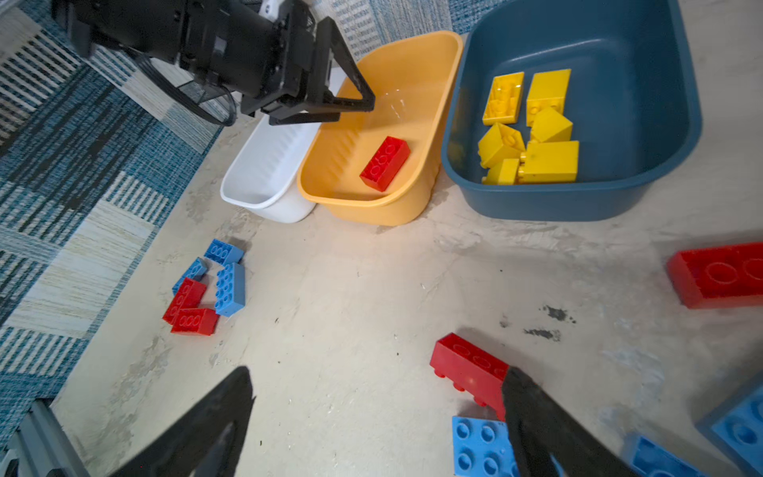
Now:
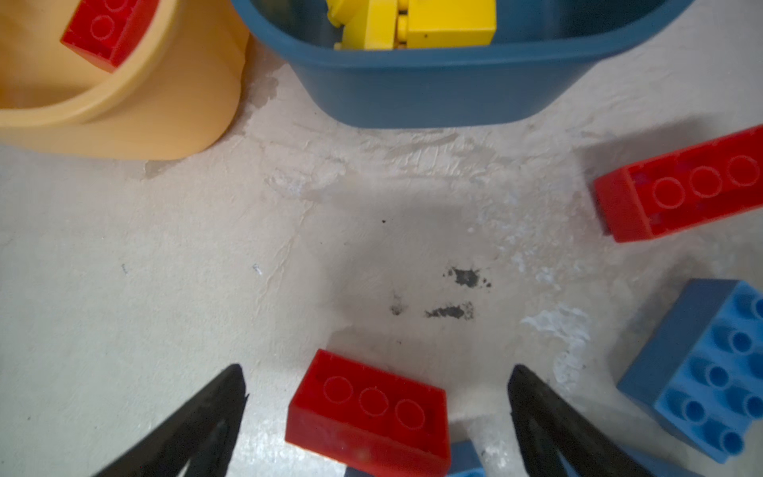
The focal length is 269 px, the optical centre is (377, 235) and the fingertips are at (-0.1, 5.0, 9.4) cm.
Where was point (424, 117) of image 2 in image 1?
[533, 216]
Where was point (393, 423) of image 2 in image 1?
[492, 372]
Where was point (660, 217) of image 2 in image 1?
[714, 289]
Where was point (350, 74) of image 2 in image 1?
[490, 194]
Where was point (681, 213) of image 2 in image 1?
[736, 289]
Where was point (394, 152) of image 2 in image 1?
[512, 233]
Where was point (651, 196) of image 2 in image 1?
[704, 273]
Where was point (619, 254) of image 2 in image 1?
[696, 320]
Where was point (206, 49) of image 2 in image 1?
[423, 181]
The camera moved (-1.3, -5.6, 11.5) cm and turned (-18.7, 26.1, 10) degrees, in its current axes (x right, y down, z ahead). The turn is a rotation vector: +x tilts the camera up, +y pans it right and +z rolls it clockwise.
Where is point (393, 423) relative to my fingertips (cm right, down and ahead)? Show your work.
In image 1: (492, 372)
Lens distortion: small
With the camera's turn undone = (492, 372) rotated by (18.7, -26.1, -10) degrees = (370, 259)
Disparity in y = 259 - 423 = -164 px
Pixels from centre = 259 - 235 = 24 px
Depth = (focal length · move down - pixels from centre · move ahead) / disparity = (269 · (-5.6) - 24 · 11.5) / (-164) = (-1506.4 - 276) / (-164) = -1782.4 / (-164) = 10.9 cm
Right of the camera ≈ 0.7 cm
Down from the camera ≈ 7.1 cm
Offset = (right, down, depth) - fingertips = (0.7, 7.1, 10.9) - (-0.1, 5.0, 9.4) = (0.8, 2.1, 1.5) cm
Between the fingers? no
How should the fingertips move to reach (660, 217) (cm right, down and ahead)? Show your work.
In image 1: (714, 289)
Lens distortion: small
With the camera's turn undone = (714, 289) rotated by (18.7, -26.1, -10) degrees = (504, 163)
Disparity in x = 504 - 660 = -156 px
Pixels from centre = 504 - 377 = 127 px
Depth = (focal length · move right - pixels from centre · move ahead) / disparity = (269 · (-1.3) - 127 · 11.5) / (-156) = (-349.7 - 1460.5) / (-156) = -1810.2 / (-156) = 11.6 cm
Right of the camera = (x - centre x) · depth / focal length = (660 - 377) · 11.6 / 269 = 12.2 cm
Down from the camera = (y - centre y) · depth / focal length = (217 - 235) · 11.6 / 269 = -0.8 cm
Offset = (right, down, depth) - fingertips = (12.2, -0.8, 11.6) - (-0.1, 5.0, 9.4) = (12.3, -5.8, 2.2) cm
Between the fingers? no
